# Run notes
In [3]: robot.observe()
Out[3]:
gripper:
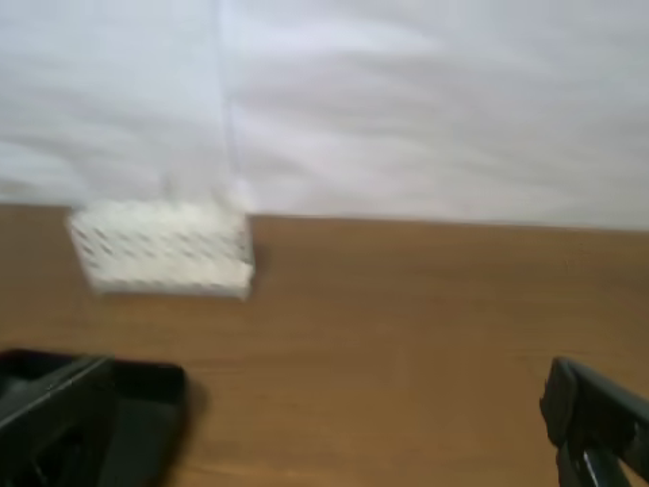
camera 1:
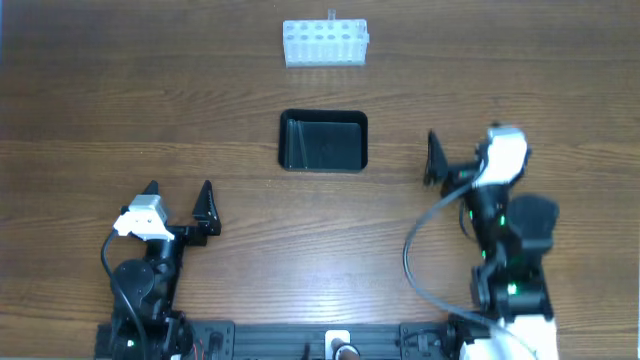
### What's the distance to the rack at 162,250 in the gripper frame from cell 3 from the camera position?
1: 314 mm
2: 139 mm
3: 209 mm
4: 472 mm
4

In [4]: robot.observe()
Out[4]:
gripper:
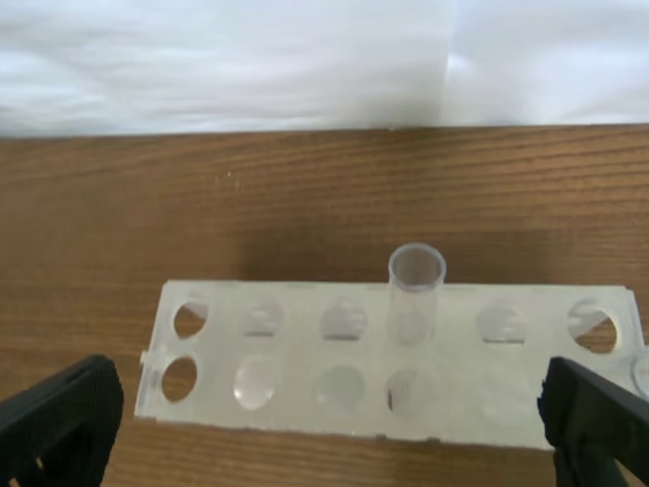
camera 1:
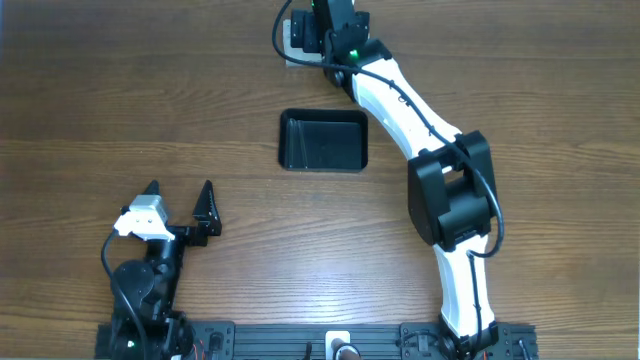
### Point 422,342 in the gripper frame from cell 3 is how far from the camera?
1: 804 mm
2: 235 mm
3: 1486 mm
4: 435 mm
4

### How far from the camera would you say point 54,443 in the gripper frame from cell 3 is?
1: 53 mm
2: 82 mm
2

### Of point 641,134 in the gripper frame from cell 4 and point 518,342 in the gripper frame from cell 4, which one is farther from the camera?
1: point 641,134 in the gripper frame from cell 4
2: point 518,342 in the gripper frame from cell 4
1

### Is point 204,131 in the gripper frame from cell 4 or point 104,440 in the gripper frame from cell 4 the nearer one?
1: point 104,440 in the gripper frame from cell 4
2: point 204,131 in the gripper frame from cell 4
1

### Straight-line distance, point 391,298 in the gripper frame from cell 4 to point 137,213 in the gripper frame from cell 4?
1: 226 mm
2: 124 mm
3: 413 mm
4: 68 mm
1

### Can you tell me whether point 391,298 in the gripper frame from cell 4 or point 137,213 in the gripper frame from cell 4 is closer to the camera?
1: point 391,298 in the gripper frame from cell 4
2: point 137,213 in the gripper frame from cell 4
1

